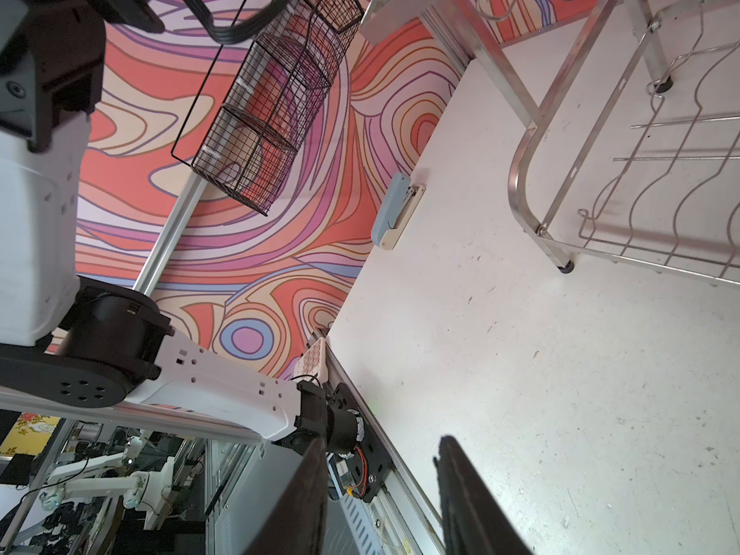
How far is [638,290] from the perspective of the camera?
11.93 inches

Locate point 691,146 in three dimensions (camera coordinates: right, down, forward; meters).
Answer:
(0.333, -0.127, 0.313)

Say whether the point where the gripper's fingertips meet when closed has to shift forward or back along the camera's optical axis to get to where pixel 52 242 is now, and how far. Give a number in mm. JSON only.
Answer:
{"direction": "forward", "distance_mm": 119}

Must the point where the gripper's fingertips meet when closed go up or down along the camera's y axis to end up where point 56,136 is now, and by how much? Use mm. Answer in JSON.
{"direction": "up", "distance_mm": 123}

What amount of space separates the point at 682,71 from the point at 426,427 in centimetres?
50.9

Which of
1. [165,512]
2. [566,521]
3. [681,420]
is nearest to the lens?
[681,420]

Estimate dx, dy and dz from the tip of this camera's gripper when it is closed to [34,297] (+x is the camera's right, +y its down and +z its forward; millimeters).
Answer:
(-236, -37, 129)

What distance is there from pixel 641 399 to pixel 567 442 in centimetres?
7.5

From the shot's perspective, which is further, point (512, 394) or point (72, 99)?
point (512, 394)

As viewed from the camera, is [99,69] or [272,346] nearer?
[99,69]

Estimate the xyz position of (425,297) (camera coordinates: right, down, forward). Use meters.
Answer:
(0.096, 0.032, 0.536)

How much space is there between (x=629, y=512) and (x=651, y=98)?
41.5 cm

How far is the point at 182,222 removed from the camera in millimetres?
592

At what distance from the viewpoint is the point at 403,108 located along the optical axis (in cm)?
74.1

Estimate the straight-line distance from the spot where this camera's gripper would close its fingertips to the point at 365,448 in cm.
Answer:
44.0

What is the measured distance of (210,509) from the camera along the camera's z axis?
0.852 m

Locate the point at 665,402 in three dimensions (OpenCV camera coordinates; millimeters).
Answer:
(252, 99, 259)

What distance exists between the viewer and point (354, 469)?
484 mm

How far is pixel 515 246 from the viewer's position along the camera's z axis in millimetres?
432

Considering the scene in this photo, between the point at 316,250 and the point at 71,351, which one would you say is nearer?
the point at 71,351

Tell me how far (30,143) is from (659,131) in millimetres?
537

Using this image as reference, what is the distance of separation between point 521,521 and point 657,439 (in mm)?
146

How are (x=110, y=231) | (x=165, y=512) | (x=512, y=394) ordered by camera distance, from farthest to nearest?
(x=165, y=512) > (x=110, y=231) > (x=512, y=394)

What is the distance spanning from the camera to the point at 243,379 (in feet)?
1.277

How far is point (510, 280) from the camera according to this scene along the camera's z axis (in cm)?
41.8

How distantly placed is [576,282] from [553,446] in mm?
168

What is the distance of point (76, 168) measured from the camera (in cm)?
20.9
